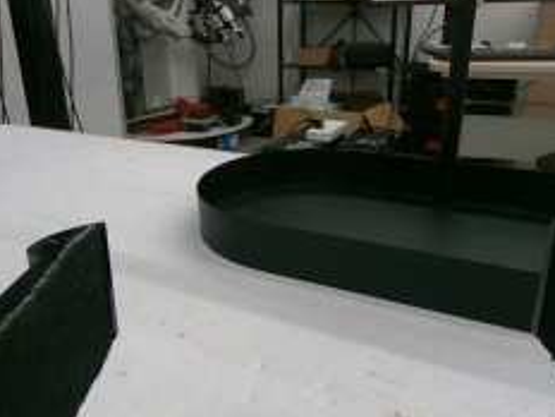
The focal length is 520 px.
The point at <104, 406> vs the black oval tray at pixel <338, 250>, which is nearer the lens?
the point at <104, 406>

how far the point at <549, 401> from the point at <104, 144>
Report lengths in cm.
~50.3 cm

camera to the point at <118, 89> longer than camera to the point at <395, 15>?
no

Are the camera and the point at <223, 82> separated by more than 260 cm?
yes

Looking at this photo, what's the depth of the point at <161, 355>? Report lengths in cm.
~21.6 cm

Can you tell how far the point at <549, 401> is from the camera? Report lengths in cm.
~18.8 cm

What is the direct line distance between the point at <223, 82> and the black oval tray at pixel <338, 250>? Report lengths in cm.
~348.2 cm

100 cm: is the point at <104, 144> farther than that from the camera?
no

